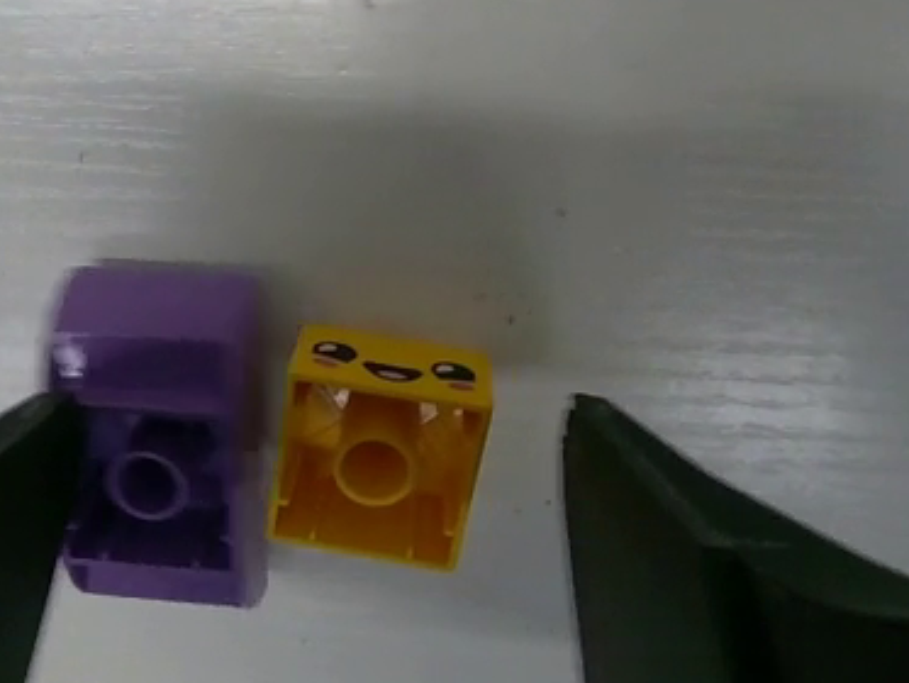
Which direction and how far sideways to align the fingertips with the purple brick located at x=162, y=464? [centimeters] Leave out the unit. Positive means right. -2.1
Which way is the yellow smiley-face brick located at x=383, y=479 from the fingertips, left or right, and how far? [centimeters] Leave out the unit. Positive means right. +1.4
